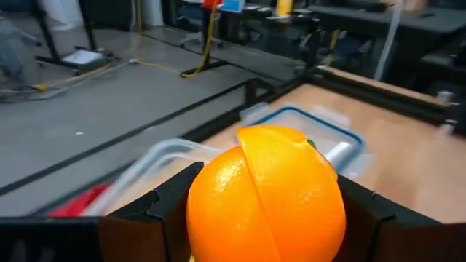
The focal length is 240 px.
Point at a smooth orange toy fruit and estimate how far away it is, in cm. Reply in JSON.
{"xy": [266, 208], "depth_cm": 6.6}
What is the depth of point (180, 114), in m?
2.091
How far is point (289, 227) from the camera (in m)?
0.065
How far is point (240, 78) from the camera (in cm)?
288.2
